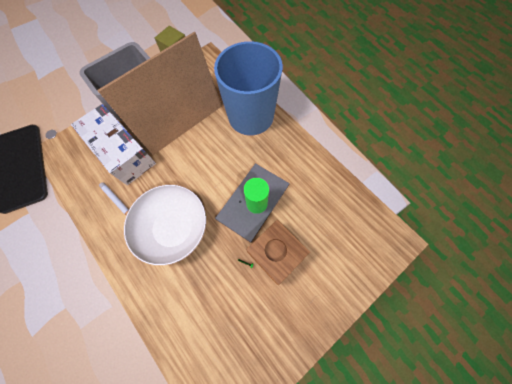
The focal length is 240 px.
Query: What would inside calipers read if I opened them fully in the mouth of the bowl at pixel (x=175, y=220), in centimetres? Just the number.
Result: 11.7
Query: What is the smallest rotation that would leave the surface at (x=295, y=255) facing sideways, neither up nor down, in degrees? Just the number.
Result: 90
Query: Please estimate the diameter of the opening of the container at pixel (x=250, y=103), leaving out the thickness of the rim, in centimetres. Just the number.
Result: 9.1
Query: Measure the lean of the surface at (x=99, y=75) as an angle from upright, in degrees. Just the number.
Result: 0
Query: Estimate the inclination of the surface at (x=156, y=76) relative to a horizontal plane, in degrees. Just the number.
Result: 77
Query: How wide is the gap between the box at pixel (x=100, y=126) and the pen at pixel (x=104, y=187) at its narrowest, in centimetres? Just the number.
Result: 2.3
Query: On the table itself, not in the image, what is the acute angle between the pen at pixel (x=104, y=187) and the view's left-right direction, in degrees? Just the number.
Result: 43
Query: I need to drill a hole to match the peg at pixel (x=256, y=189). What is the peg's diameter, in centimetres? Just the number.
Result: 3.4
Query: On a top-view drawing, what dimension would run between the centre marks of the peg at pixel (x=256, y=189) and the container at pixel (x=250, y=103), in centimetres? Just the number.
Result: 17.7
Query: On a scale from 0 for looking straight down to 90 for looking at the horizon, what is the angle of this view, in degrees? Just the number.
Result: 20
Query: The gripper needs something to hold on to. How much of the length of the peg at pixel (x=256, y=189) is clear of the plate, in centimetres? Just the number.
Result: 6.5
